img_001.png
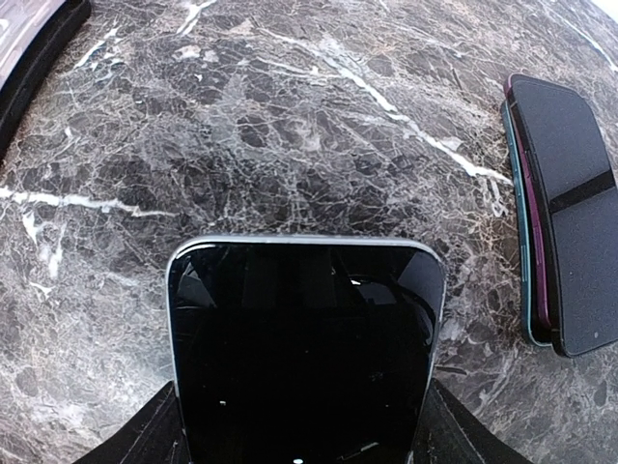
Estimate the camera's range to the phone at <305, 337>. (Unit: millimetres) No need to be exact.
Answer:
79
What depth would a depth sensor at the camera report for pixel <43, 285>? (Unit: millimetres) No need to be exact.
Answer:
130
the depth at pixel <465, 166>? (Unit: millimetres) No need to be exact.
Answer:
157
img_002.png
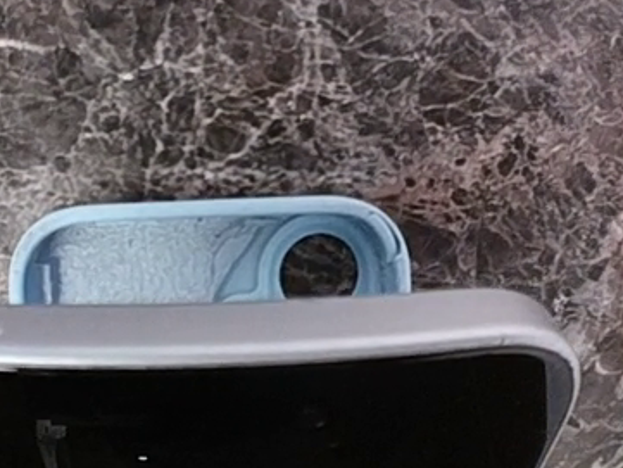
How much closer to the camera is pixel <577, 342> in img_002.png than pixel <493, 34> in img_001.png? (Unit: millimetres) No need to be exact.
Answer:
52
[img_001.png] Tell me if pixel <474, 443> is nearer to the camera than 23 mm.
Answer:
Nope
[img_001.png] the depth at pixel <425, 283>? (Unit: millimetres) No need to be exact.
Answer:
78
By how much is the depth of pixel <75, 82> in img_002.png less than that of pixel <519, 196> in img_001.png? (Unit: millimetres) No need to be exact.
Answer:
42
